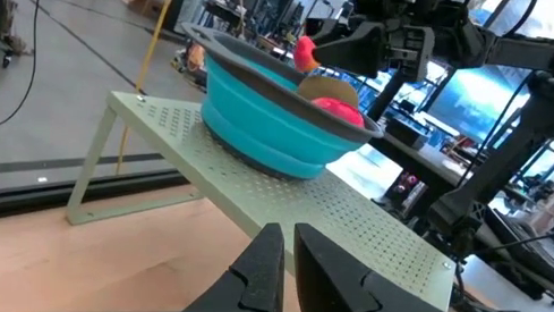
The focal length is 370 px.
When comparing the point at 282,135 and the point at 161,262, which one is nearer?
the point at 282,135

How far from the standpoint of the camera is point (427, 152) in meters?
1.25

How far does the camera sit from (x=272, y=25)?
4369mm

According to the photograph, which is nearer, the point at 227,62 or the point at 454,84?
the point at 227,62

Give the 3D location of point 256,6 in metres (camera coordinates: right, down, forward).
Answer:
(-0.247, -1.737, 4.331)

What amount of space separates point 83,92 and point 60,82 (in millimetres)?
171

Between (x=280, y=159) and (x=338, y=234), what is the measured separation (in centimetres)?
8.1

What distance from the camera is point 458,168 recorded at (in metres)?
1.24

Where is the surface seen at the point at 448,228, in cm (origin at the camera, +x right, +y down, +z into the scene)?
(30.9, 13.2, 68.0)

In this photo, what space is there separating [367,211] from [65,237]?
311mm

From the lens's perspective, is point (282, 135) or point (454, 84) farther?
point (454, 84)

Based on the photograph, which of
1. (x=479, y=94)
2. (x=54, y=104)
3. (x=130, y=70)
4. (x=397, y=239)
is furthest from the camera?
(x=130, y=70)

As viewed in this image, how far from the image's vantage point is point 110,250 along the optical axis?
0.36 meters

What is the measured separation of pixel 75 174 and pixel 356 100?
6.006 feet

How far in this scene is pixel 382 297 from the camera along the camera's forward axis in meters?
0.06

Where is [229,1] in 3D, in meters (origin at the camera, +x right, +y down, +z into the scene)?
(-0.575, -1.831, 4.408)

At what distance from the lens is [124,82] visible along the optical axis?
3306 millimetres

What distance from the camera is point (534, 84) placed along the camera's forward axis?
623mm

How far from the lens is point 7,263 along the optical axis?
0.949ft

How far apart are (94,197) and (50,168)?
163.9 centimetres

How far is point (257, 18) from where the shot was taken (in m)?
4.36

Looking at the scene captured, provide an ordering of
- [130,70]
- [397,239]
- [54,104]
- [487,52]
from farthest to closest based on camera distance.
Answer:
[130,70] → [54,104] → [487,52] → [397,239]

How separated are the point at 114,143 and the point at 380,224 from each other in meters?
2.13
